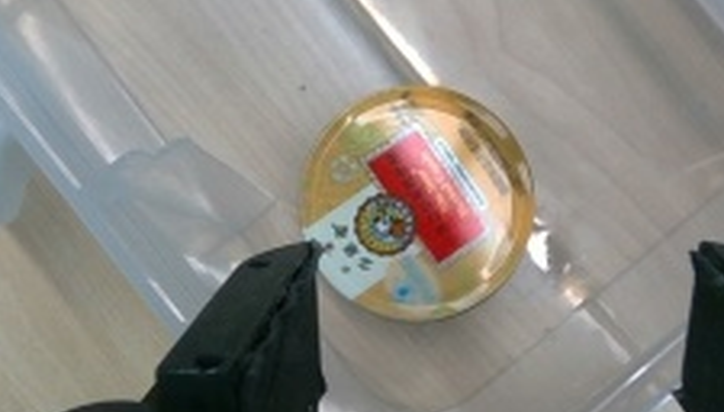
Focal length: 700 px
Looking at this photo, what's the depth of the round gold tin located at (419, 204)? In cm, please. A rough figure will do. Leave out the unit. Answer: 21
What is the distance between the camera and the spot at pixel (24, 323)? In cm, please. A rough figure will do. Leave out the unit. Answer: 24
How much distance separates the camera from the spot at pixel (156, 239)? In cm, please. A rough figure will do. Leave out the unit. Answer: 24
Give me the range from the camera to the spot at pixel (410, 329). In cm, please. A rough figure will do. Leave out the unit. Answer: 23
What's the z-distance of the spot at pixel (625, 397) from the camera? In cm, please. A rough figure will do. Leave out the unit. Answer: 22
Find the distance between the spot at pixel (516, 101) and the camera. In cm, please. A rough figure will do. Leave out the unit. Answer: 23
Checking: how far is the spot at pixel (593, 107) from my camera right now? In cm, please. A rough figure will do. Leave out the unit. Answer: 23
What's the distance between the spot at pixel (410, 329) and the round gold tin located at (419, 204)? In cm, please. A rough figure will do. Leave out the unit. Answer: 5
